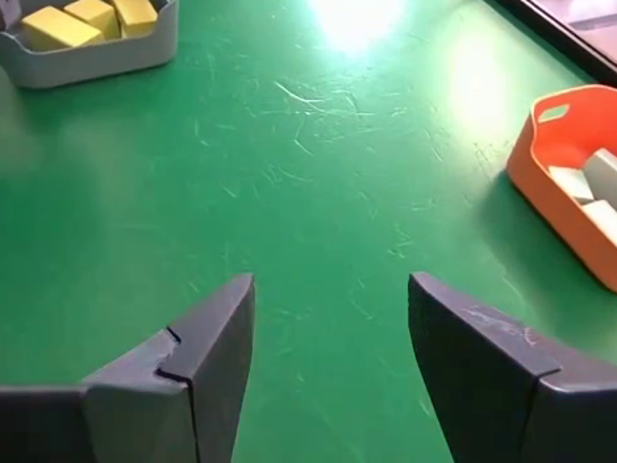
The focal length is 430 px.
As far as I can tell, the orange tray at pixel <566, 155> is 35.8 cm from the camera.
In this image, the orange tray at pixel <566, 155> sits on the gripper's right.
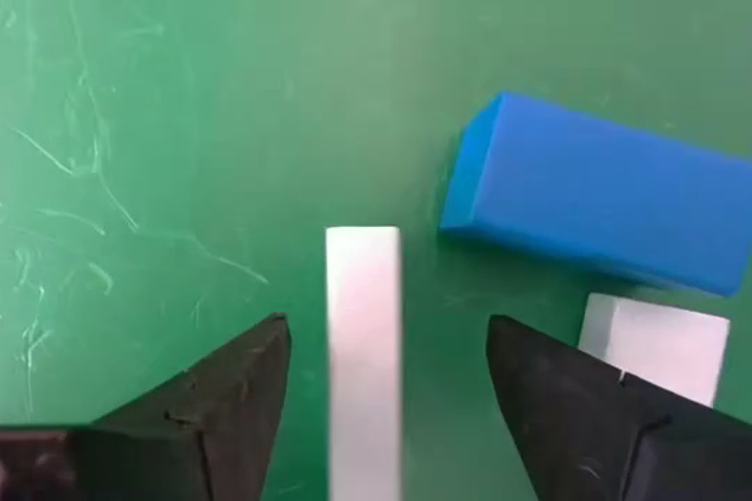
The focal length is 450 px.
As far as I can tell, the pale mint block at pixel <362, 365> is 9.6 cm from the camera.
In this image, the blue block at pixel <603, 188> sits on the gripper's right.
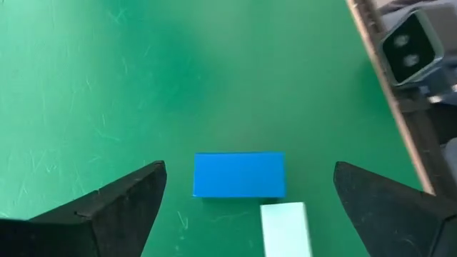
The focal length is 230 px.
As far as I can tell, the pale mint rectangular block at pixel <286, 228> is 14.9 cm from the camera.
In this image, the pale mint rectangular block at pixel <286, 228> sits on the gripper's right.
